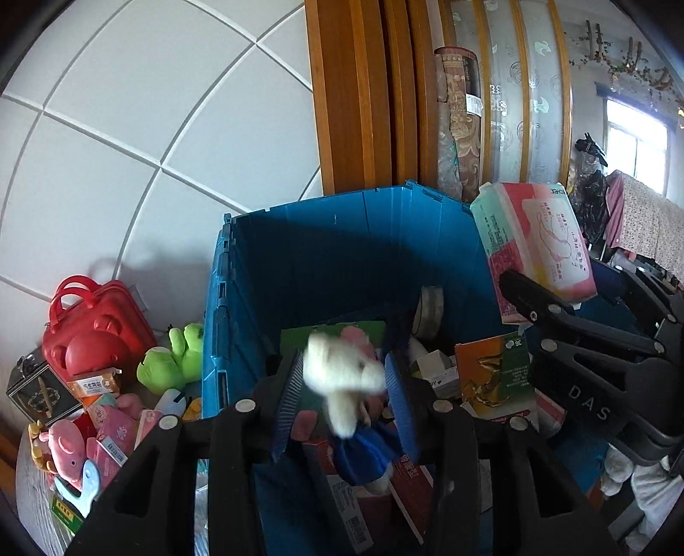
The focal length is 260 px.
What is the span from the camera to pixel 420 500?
18.5 centimetres

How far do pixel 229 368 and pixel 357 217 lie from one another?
0.439 meters

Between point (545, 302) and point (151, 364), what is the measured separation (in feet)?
1.838

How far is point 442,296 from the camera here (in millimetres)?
470

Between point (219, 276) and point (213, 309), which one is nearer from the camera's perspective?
point (213, 309)

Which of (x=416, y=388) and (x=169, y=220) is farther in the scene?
(x=169, y=220)

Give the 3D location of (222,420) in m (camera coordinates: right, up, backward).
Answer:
(-0.036, -0.040, -0.067)

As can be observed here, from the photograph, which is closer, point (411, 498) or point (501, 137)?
point (411, 498)

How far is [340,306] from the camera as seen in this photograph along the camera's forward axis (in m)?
0.626

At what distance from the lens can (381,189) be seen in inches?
20.76

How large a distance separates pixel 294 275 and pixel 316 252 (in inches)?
2.68

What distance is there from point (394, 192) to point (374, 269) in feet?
0.596

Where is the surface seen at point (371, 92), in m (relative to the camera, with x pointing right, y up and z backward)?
(0.084, 0.539, -0.570)

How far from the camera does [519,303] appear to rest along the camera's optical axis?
0.373ft

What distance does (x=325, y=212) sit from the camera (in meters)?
0.508

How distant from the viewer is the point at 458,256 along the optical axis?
1.400ft

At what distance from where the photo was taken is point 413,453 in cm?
6.6

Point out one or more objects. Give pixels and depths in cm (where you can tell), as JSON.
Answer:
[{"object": "open blue crate", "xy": [342, 239], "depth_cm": 54.8}, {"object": "red case", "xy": [89, 329]}]
